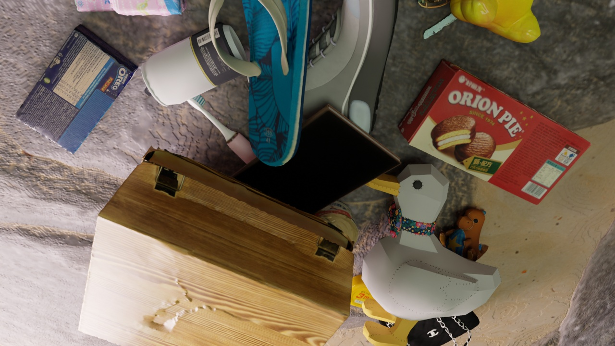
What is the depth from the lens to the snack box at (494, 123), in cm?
61.1
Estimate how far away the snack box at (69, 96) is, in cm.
55.3
